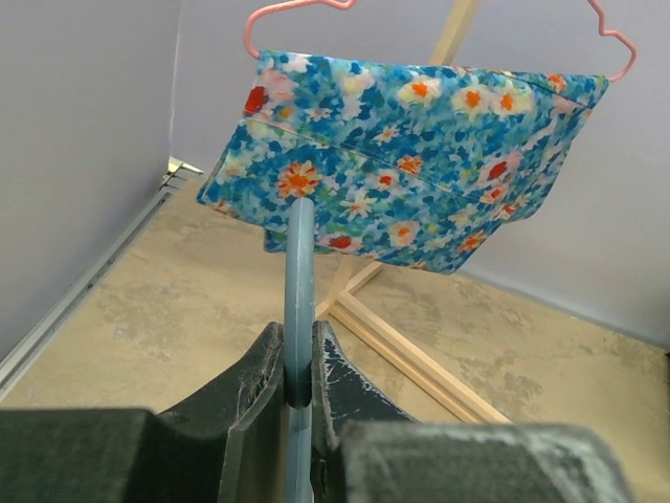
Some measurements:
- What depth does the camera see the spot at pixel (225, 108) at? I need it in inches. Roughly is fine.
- about 28 inches
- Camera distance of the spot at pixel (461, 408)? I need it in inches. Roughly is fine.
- about 21 inches
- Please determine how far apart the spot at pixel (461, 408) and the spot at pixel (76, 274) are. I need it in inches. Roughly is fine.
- about 20 inches
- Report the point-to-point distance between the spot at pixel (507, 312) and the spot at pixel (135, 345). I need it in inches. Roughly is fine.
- about 22 inches
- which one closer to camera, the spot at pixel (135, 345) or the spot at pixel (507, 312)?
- the spot at pixel (135, 345)
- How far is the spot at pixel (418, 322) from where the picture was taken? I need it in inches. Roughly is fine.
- about 26 inches
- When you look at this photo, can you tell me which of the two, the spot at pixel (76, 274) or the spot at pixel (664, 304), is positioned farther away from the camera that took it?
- the spot at pixel (664, 304)
